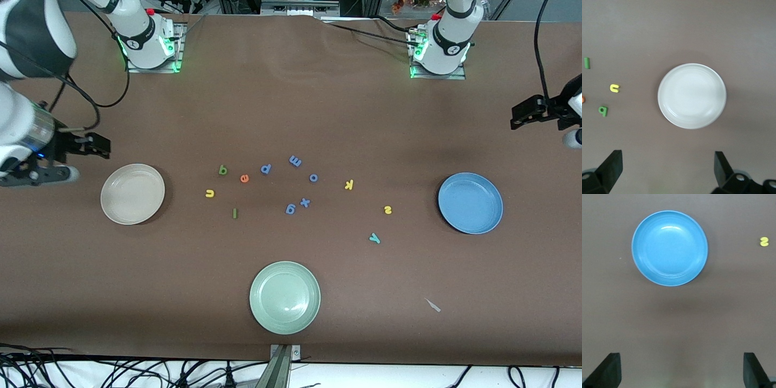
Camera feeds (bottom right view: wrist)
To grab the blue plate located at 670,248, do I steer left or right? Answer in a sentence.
To reach the blue plate located at 670,248, the hand has to go left.
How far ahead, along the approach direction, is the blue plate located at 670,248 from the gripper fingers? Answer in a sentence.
Counting only the direction the gripper points, the blue plate located at 670,248 is ahead of the jaw tips by 0.405 metres.
